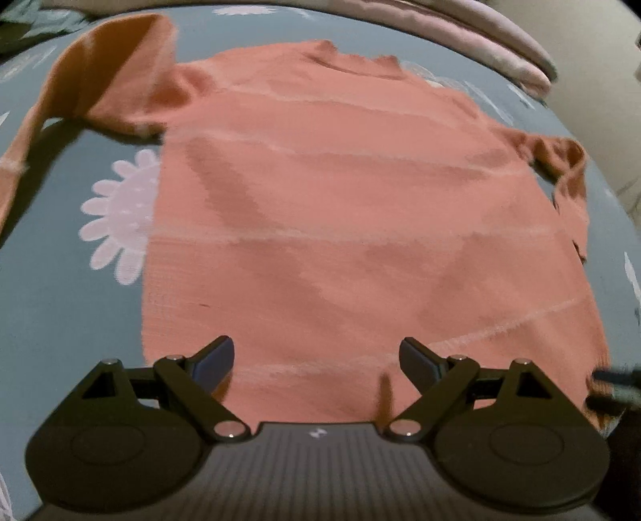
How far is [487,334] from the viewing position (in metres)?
0.194

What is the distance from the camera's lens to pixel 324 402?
0.490ft

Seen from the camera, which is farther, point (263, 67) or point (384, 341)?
point (263, 67)

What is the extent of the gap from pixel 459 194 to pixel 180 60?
1.248ft

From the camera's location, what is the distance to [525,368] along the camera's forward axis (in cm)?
7.6

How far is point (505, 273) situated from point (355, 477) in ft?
0.795

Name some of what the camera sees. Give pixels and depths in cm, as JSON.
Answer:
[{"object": "grey-blue flowered bedsheet", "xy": [72, 313], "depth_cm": 14.2}, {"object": "salmon-pink knit sweater", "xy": [353, 209], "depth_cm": 21.5}]

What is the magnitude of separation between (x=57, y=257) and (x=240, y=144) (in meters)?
0.167

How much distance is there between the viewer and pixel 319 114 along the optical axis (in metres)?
0.264

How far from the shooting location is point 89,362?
0.133m

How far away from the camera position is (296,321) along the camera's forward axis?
167 millimetres

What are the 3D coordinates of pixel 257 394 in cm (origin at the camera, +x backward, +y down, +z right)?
(-14.3, 6.3, -3.0)

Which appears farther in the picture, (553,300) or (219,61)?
(219,61)

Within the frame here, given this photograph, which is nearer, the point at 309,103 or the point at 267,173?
the point at 267,173

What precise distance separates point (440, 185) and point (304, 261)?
159 mm

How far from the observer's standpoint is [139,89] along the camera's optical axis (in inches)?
7.88

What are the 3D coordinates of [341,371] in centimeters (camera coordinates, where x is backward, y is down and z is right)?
(-16.0, 5.5, 1.4)

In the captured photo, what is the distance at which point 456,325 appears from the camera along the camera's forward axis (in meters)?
0.191
